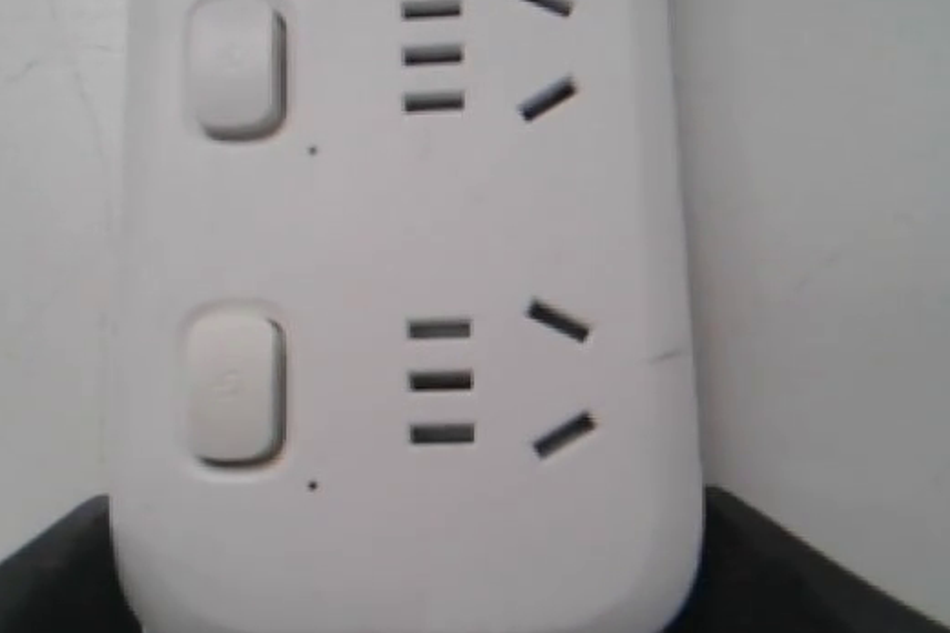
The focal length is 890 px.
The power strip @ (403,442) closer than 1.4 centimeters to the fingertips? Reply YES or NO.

NO

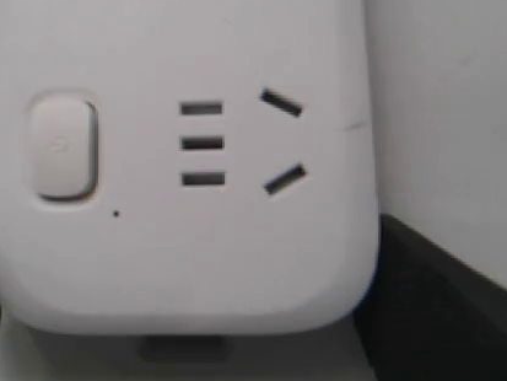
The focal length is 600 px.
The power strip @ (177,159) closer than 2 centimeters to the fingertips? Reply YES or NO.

NO

